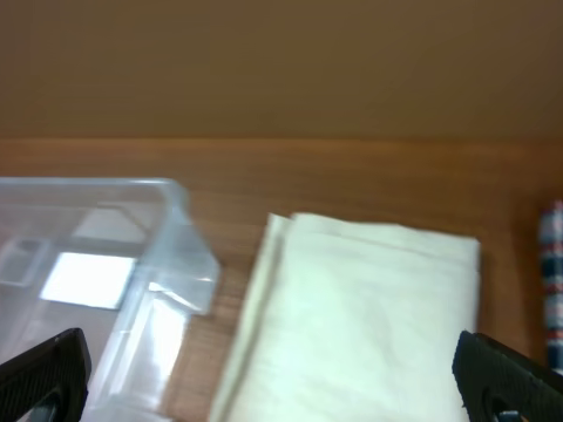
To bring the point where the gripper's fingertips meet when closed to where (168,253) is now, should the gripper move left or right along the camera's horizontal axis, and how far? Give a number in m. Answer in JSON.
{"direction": "left", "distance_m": 0.094}

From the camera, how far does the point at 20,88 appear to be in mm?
577

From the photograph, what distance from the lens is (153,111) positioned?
0.55 metres

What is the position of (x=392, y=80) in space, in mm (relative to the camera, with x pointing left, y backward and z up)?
(-116, -397, 137)

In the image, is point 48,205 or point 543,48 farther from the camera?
point 48,205

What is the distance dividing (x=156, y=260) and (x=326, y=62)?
0.26 meters

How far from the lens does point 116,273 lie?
47.4cm

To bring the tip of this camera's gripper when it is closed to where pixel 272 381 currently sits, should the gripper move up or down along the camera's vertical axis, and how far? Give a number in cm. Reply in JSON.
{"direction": "down", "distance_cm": 10.9}

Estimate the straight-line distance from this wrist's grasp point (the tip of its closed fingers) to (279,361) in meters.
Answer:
0.25

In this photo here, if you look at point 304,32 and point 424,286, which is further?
point 304,32

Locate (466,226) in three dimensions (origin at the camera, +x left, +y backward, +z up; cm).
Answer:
(-19.4, -39.8, -1.7)

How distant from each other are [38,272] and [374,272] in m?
0.45

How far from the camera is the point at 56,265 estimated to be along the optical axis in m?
0.51

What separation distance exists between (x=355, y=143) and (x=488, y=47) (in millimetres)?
192

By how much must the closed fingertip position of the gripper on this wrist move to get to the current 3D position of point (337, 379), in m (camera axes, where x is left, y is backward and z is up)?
(-0.045, -0.213, -0.102)

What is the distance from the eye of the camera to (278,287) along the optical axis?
372 millimetres

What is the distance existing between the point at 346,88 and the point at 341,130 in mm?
75

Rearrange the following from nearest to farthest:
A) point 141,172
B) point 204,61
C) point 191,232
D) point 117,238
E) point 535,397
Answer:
point 535,397, point 191,232, point 204,61, point 117,238, point 141,172

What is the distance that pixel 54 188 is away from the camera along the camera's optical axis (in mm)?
416

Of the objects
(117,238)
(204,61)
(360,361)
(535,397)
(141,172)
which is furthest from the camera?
(141,172)

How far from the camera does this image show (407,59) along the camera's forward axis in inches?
14.51

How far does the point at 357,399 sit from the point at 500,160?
1.014ft

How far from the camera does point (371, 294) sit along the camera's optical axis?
33.6cm

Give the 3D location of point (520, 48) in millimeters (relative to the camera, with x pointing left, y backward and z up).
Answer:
(-210, -330, 143)

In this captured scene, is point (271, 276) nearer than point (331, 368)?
No

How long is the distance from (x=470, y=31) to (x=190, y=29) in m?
0.28

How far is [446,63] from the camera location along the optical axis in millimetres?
362
